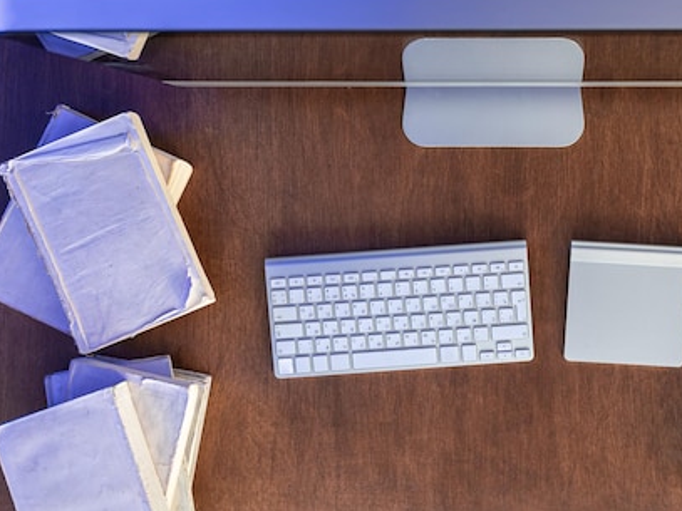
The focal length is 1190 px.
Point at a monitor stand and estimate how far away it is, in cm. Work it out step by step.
Location: (493, 92)
Edge pixels: (404, 94), (580, 92)
Size in the image = sqrt((580 - 404)^2 + (94 - 92)^2) = 176 px
True size: about 18.4 cm
Distance from the camera = focal length * true size / size in the image = 1190 * 18.4 / 176 = 124.4 cm
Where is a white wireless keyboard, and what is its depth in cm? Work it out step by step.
Location: (399, 310)
Edge pixels: (268, 317), (530, 304)
Size in the image = sqrt((530 - 268)^2 + (317 - 304)^2) = 262 px
True size: about 27.4 cm
Distance from the camera = focal length * true size / size in the image = 1190 * 27.4 / 262 = 124.5 cm
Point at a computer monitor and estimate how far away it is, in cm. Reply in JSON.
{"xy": [505, 5], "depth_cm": 90.0}
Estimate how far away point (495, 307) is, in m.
1.243
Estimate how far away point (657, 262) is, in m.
1.240
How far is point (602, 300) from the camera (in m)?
1.242
